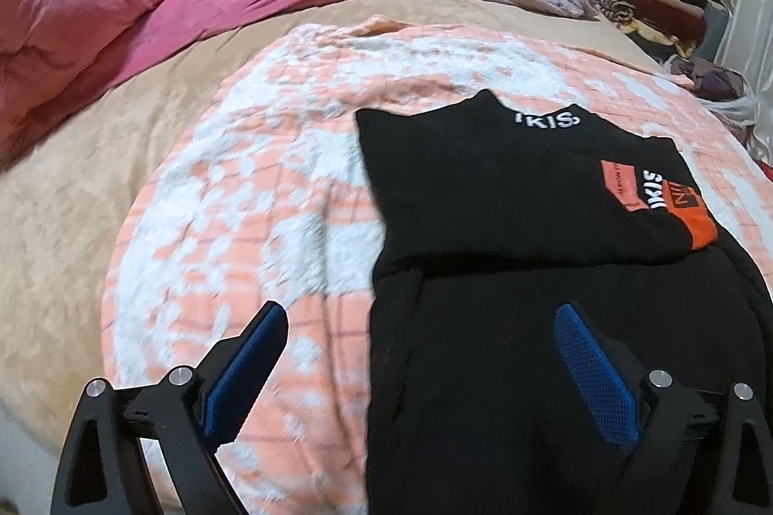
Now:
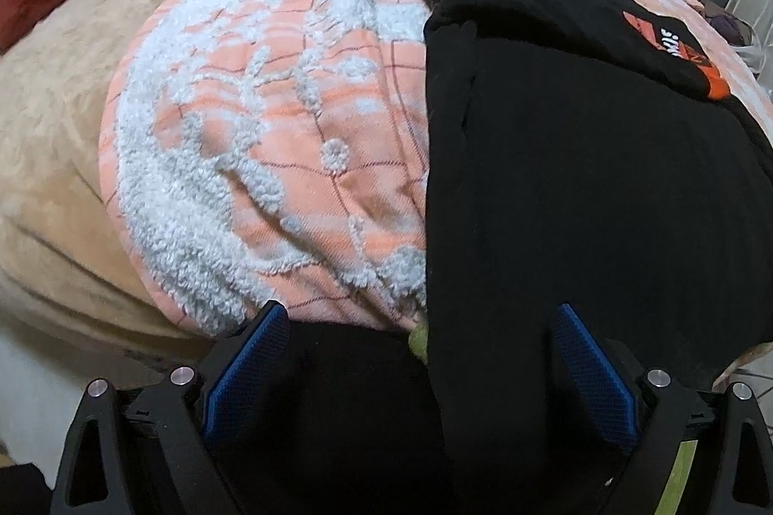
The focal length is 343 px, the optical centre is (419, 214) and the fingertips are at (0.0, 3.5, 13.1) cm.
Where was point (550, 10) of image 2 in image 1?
[505, 227]
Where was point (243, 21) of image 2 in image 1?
[207, 251]
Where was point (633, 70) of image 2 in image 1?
[600, 264]
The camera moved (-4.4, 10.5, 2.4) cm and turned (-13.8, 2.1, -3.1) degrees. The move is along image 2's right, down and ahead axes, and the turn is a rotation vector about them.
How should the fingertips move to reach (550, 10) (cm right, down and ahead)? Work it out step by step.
Match in image 1: (505, 227)
Lens distortion: too large to triangulate
Estimated depth ≈ 20.8 cm
Right of the camera ≈ 9.8 cm
Down from the camera ≈ -15.1 cm
Offset = (right, down, depth) − fingertips = (9.8, -15.1, 20.8) − (0.0, 3.5, 13.1) = (9.8, -18.6, 7.7) cm
Would the fingertips close on that exact spot? no
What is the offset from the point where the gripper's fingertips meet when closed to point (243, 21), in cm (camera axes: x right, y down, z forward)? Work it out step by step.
Match in image 1: (207, 251)
Lens distortion: too large to triangulate
Estimated depth ≈ 19.3 cm
Right of the camera ≈ -12.5 cm
Down from the camera ≈ -13.8 cm
Offset = (right, down, depth) − fingertips = (-12.5, -13.8, 19.3) − (0.0, 3.5, 13.1) = (-12.5, -17.3, 6.2) cm
Would the fingertips close on that exact spot? no
